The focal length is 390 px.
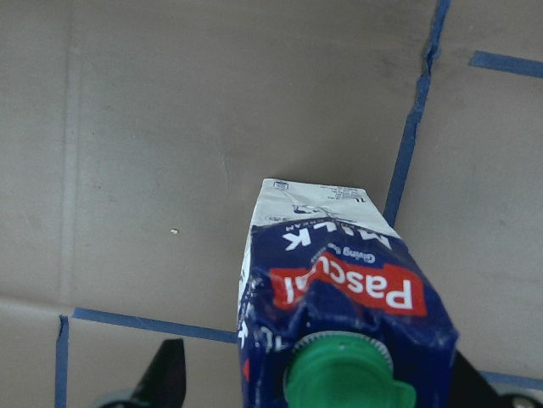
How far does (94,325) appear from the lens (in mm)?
322

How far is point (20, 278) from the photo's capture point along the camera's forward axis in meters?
0.313

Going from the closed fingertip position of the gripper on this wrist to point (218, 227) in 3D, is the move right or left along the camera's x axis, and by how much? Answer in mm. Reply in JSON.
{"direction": "left", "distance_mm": 53}

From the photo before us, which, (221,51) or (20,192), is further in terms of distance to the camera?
(20,192)

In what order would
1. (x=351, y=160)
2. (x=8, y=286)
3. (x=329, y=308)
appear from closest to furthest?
(x=329, y=308) < (x=351, y=160) < (x=8, y=286)

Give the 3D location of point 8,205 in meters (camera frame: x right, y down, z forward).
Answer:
(-0.200, 0.000, 0.297)

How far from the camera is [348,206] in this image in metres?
0.238

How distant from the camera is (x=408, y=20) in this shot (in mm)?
258

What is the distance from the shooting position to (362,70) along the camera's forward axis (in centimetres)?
26.7

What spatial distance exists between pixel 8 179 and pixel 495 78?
1.167 ft

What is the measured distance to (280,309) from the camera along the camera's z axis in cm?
12.1

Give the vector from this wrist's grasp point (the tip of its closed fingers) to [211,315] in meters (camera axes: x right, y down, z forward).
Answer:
(-0.061, 0.031, 0.156)

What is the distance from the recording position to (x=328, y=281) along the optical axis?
0.414 ft

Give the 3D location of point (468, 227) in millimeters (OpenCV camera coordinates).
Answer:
(146, 16, 293)

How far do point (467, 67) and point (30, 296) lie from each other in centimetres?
37.0

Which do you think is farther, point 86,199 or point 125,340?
point 125,340

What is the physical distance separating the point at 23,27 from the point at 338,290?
278mm

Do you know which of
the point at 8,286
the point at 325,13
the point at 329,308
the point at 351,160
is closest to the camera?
the point at 329,308

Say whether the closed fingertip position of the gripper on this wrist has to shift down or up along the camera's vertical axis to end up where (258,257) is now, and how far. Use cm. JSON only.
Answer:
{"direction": "up", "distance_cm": 3.8}

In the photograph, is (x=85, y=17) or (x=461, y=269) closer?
(x=85, y=17)

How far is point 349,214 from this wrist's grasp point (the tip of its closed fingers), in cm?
8.7

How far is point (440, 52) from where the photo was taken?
263mm

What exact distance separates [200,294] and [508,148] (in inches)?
9.93

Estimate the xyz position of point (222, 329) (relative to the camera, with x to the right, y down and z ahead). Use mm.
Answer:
(-41, 101, 320)

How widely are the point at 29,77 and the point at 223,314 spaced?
8.81 inches

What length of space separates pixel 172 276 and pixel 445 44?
0.843 feet

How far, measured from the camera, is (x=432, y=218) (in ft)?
0.957
